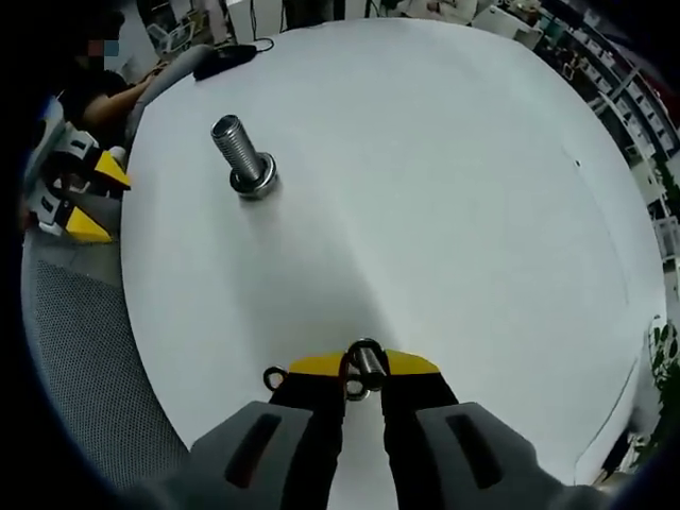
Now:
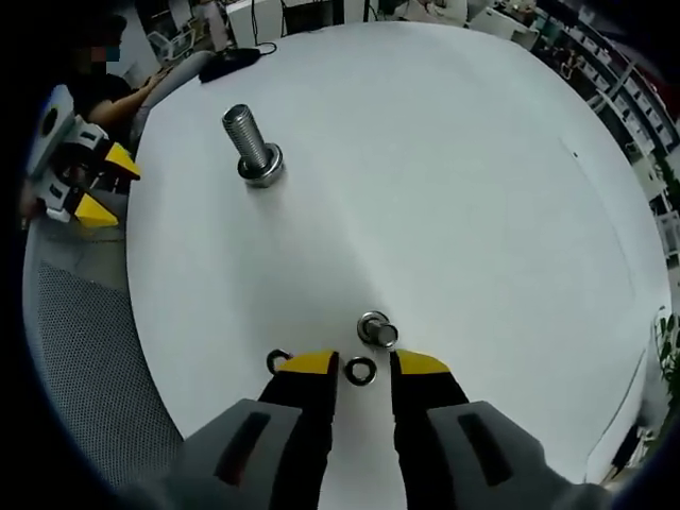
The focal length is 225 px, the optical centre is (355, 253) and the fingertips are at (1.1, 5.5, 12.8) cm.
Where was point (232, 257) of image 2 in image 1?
[227, 271]
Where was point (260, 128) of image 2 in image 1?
[252, 138]
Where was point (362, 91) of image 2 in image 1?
[362, 93]
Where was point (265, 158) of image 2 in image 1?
[258, 170]
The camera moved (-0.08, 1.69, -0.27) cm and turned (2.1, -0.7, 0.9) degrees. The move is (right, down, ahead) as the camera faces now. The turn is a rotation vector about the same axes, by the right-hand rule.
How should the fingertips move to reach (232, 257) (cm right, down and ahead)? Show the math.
In image 1: (227, 271)
Lens distortion: too large to triangulate
Depth ≈ 14.6 cm
Right of the camera ≈ -9.0 cm
Down from the camera ≈ 0.3 cm
Offset = (right, down, depth) − fingertips = (-9.0, 0.3, 14.6) − (1.1, 5.5, 12.8) = (-10.1, -5.2, 1.8) cm
Between the fingers? no
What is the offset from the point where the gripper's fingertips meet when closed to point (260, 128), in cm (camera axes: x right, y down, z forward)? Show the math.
In image 1: (252, 138)
Lens distortion: too large to triangulate
Depth ≈ 18.3 cm
Right of the camera ≈ -9.4 cm
Down from the camera ≈ -12.4 cm
Offset = (right, down, depth) − fingertips = (-9.4, -12.4, 18.3) − (1.1, 5.5, 12.8) = (-10.5, -17.9, 5.5) cm
Between the fingers? no
